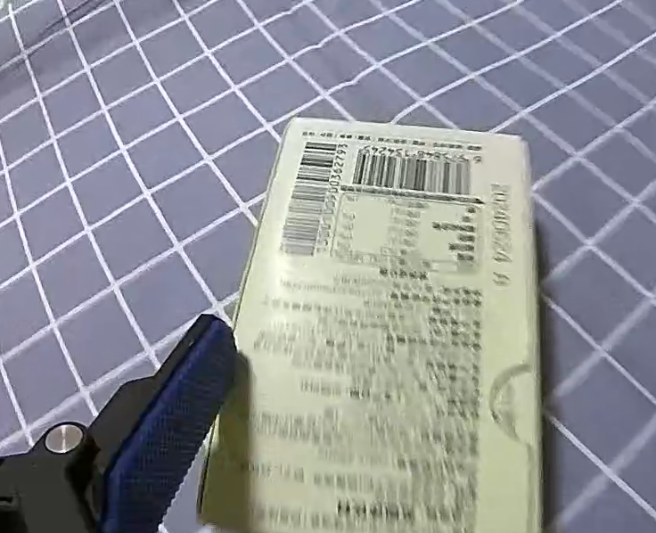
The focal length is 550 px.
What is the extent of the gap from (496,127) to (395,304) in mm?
100

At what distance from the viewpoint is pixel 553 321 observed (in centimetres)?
15.9

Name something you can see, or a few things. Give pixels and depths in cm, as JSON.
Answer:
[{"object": "purple checked tablecloth", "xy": [97, 122], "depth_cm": 21.7}, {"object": "pale green carton", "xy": [400, 300], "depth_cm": 13.4}]

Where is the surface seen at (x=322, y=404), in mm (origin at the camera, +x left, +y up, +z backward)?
(2, -31, -123)

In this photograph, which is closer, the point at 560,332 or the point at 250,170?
the point at 560,332

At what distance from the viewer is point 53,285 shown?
0.182 metres

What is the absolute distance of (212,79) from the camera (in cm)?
22.2

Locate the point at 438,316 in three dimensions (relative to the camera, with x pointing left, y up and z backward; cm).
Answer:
(-2.6, -1.2, -13.1)

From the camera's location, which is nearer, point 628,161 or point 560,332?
point 560,332

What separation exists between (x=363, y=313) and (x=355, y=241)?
0.80 inches

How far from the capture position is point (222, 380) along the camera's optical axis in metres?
0.115

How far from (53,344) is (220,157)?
93mm

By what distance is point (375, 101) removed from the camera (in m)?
0.208

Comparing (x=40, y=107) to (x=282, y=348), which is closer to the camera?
(x=282, y=348)

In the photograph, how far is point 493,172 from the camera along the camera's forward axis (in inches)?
5.88

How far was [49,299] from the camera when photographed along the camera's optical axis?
18.0 centimetres

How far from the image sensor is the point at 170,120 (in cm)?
21.4

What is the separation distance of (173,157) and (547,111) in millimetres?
149
